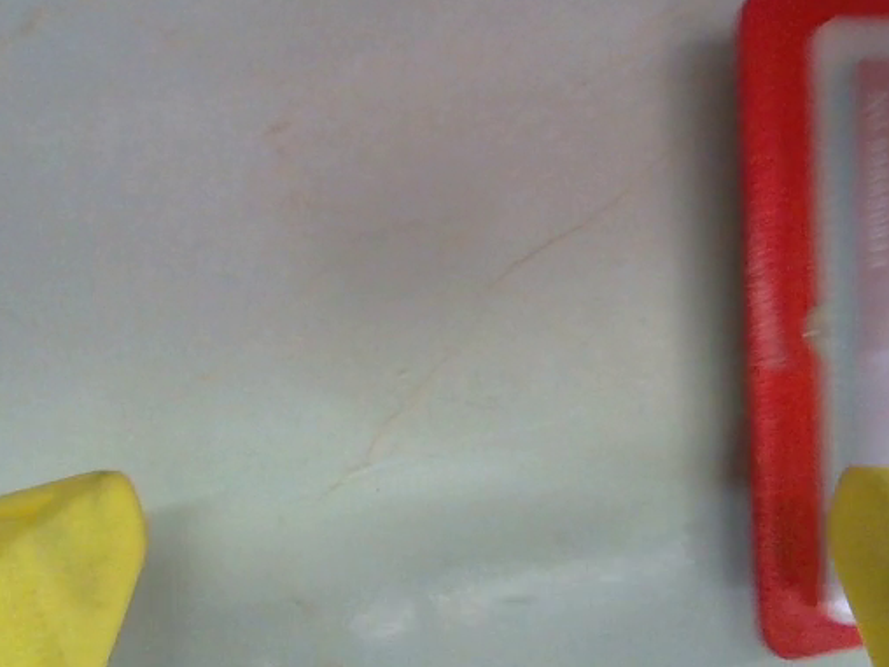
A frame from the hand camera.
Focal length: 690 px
<question>Is the red cover located at column 779, row 21 inside 8 in of the manipulator's finger tips?
1) No 2) Yes</question>
<answer>2</answer>
